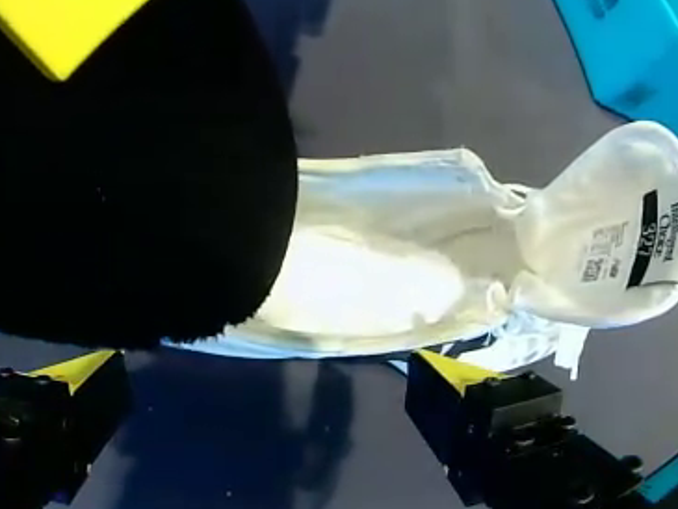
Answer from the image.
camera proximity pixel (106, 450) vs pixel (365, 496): pixel (106, 450)
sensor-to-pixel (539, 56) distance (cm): 32
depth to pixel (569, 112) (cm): 32
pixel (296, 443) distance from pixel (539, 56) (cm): 40
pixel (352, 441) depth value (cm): 21
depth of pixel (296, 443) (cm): 20
